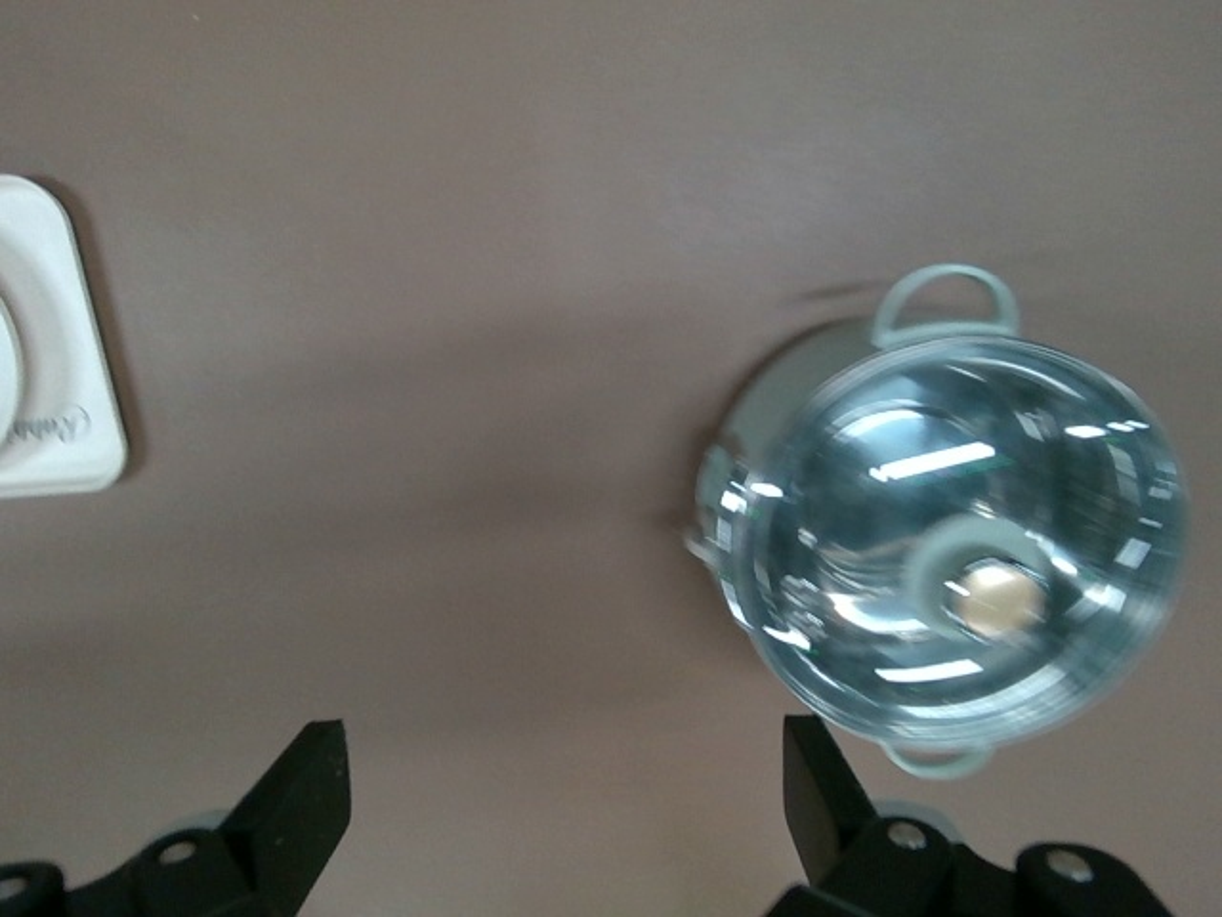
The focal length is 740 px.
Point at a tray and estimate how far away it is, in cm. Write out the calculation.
Location: (48, 383)
Endpoints: (63, 207), (63, 493)
Apparent size = 493 − 207 = 286 px
Actual size ≈ 21.1 cm
Distance = focal length × actual size ÷ apparent size = 740 × 21.1 ÷ 286 = 54.6 cm
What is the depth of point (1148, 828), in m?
0.600
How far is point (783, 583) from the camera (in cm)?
44.2
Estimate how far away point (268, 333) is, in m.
0.525
